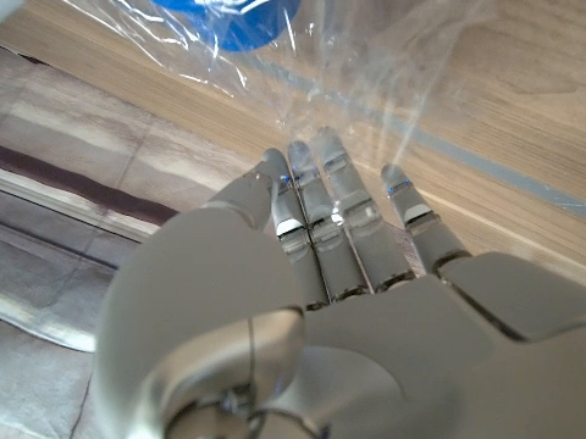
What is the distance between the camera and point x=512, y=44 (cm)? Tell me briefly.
Relative to the camera, point x=512, y=44 sits at a depth of 13.9 centimetres.
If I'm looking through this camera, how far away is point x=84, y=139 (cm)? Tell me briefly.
Relative to the camera, point x=84, y=139 sits at a depth of 52.2 centimetres.
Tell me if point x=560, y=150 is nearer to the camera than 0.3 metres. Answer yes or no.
Yes.
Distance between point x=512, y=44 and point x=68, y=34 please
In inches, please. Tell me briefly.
From point x=512, y=44 to point x=68, y=34 it is 19.6 inches.
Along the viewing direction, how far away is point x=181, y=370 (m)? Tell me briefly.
In this image, the depth of point x=181, y=370 is roughly 0.043 metres.
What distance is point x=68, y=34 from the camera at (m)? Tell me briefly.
Point x=68, y=34 sits 0.382 metres from the camera.
